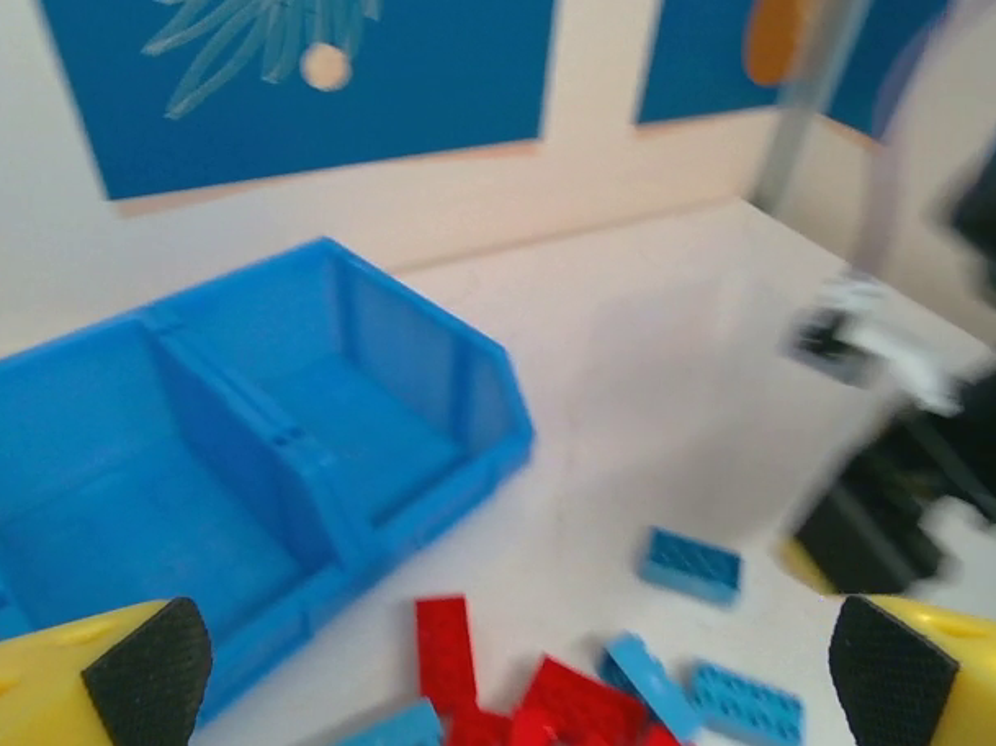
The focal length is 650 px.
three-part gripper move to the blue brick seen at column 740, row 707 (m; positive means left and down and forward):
[-0.129, +0.245, +0.179]
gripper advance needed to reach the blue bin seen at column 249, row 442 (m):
0.258
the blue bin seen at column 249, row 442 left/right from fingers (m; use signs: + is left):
+0.155
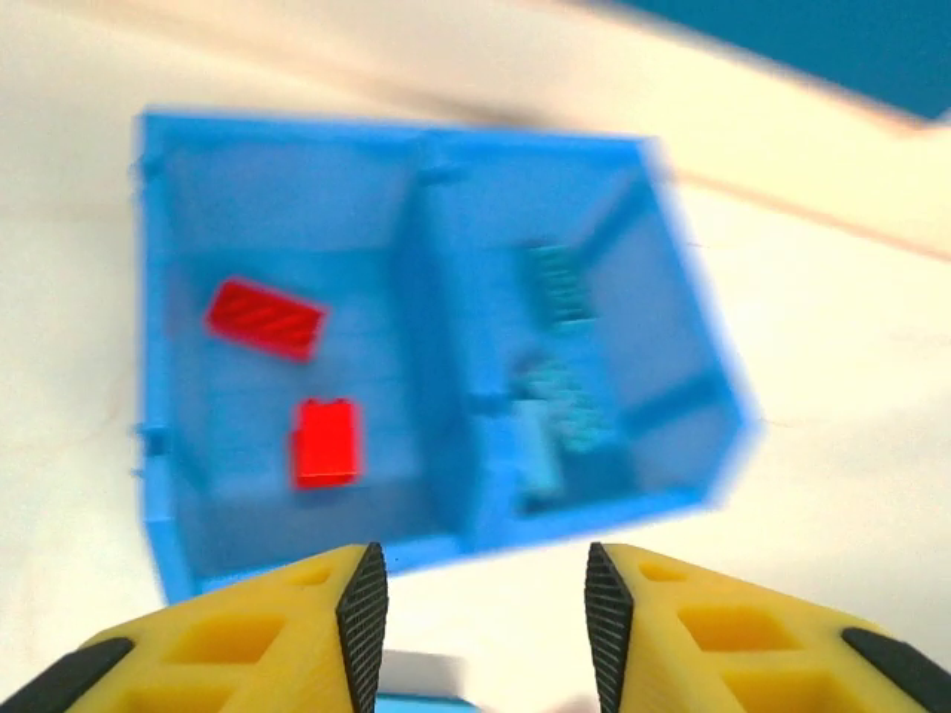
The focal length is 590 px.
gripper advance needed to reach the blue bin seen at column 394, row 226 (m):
0.322
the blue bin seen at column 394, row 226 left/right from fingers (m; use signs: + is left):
+0.059
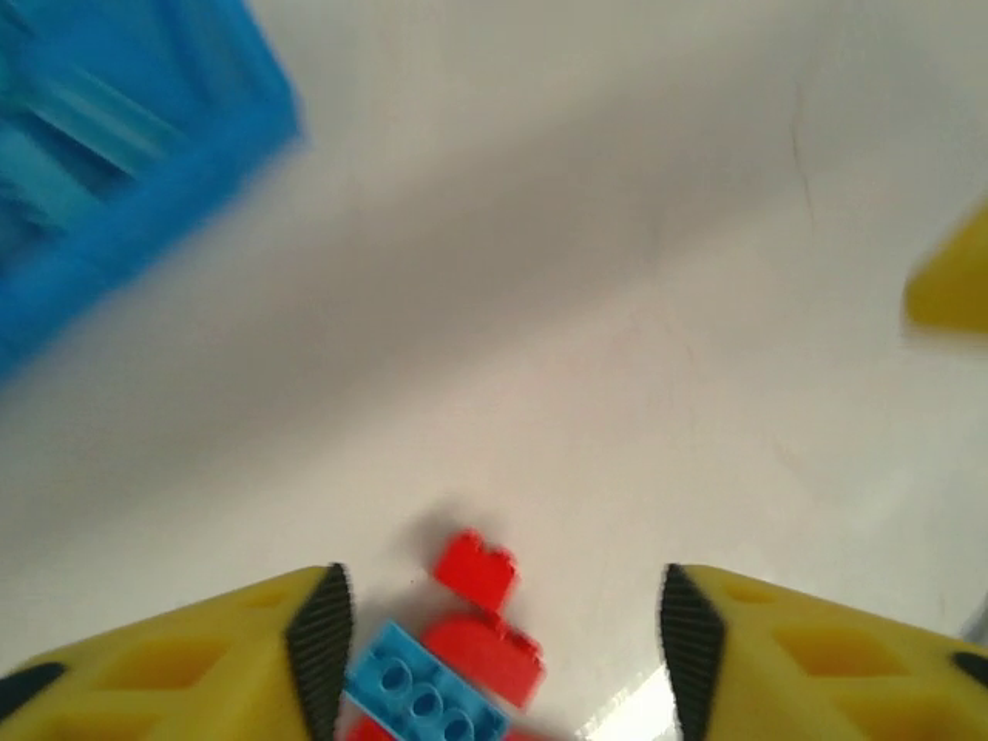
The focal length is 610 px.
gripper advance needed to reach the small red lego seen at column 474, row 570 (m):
0.119
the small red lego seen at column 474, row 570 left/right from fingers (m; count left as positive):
+0.011
